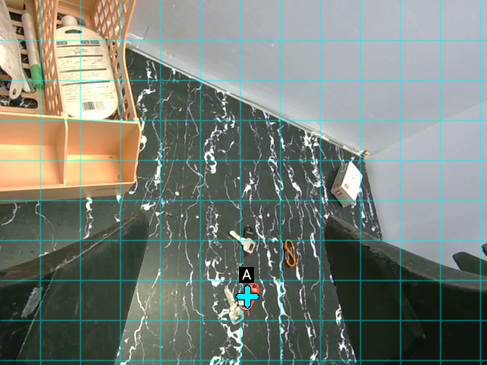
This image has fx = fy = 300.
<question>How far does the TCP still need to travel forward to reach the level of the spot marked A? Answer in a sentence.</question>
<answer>The along-axis distance from the fingertips to the spot marked A works out to 9 cm.</answer>
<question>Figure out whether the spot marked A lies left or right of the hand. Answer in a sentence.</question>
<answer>The spot marked A is positioned to the gripper's right.</answer>
